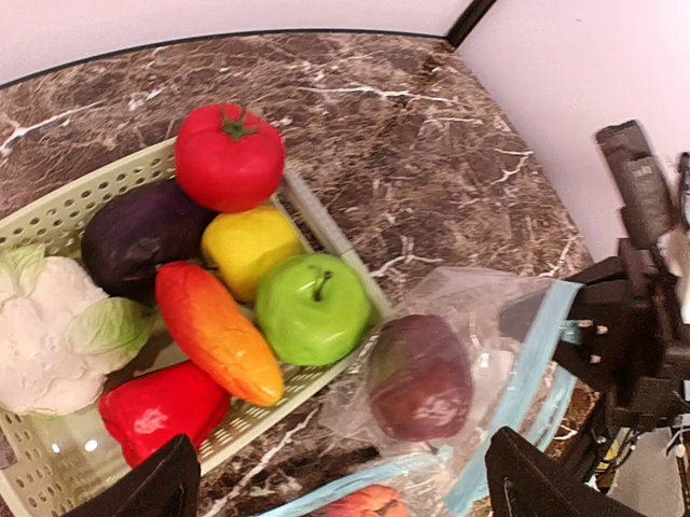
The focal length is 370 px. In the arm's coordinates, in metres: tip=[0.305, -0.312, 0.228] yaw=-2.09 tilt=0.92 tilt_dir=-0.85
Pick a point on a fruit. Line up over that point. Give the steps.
Fruit: at (313, 307)
Where the gripper would land: (258, 434)
Offset right in the image ~ 0.027 m
Offset up in the image ~ 0.078 m
Image right, in the arm's axes = (cos(yaw), sin(yaw)) = (cos(-2.09), sin(-2.09)) = (-0.496, -0.868)
Image up, in the arm's axes = (-sin(yaw), cos(yaw)) = (0.868, -0.496)
Move = offset right * image right + offset up * image up = 0.027 * (-0.496, -0.868) + 0.078 * (0.868, -0.496) = (0.054, -0.062) m
New position = tip + move = (0.305, -0.312) + (0.054, -0.062) = (0.359, -0.374) m
Length of the move = sqrt(0.054**2 + (-0.062)**2) = 0.082 m
Lined up already (within 0.02 m)? 0.082 >= 0.02, so no
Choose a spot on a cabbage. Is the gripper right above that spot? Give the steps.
Cabbage: at (68, 334)
Where the gripper would land: (258, 434)
Offset right in the image ~ -0.125 m
Offset up in the image ~ 0.047 m
Image right, in the arm's axes = (cos(yaw), sin(yaw)) = (cos(-2.09), sin(-2.09)) = (-0.496, -0.868)
Image up, in the arm's axes = (-sin(yaw), cos(yaw)) = (0.868, -0.496)
Move = offset right * image right + offset up * image up = -0.125 * (-0.496, -0.868) + 0.047 * (0.868, -0.496) = (0.103, 0.085) m
New position = tip + move = (0.305, -0.312) + (0.103, 0.085) = (0.408, -0.227) m
Length of the move = sqrt(0.103**2 + 0.085**2) = 0.134 m
Lined up (within 0.02 m)? 0.134 >= 0.02, so no
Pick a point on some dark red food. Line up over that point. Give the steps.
Dark red food: at (421, 388)
Where the gripper would land: (258, 434)
Offset right in the image ~ 0.077 m
Offset up in the image ~ 0.026 m
Image right, in the arm's axes = (cos(yaw), sin(yaw)) = (cos(-2.09), sin(-2.09)) = (-0.496, -0.868)
Image up, in the arm's axes = (-sin(yaw), cos(yaw)) = (0.868, -0.496)
Move = offset right * image right + offset up * image up = 0.077 * (-0.496, -0.868) + 0.026 * (0.868, -0.496) = (-0.016, -0.080) m
New position = tip + move = (0.305, -0.312) + (-0.016, -0.080) = (0.289, -0.392) m
Length of the move = sqrt((-0.016)**2 + (-0.080)**2) = 0.082 m
Lined up already (within 0.02 m)? 0.082 >= 0.02, so no
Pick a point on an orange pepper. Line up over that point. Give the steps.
Orange pepper: at (207, 323)
Where the gripper would land: (258, 434)
Offset right in the image ~ -0.035 m
Offset up in the image ~ 0.063 m
Image right, in the arm's axes = (cos(yaw), sin(yaw)) = (cos(-2.09), sin(-2.09)) = (-0.496, -0.868)
Image up, in the arm's axes = (-sin(yaw), cos(yaw)) = (0.868, -0.496)
Move = offset right * image right + offset up * image up = -0.035 * (-0.496, -0.868) + 0.063 * (0.868, -0.496) = (0.072, -0.001) m
New position = tip + move = (0.305, -0.312) + (0.072, -0.001) = (0.377, -0.313) m
Length of the move = sqrt(0.072**2 + (-0.001)**2) = 0.072 m
Lined up already (within 0.02 m)? 0.072 >= 0.02, so no
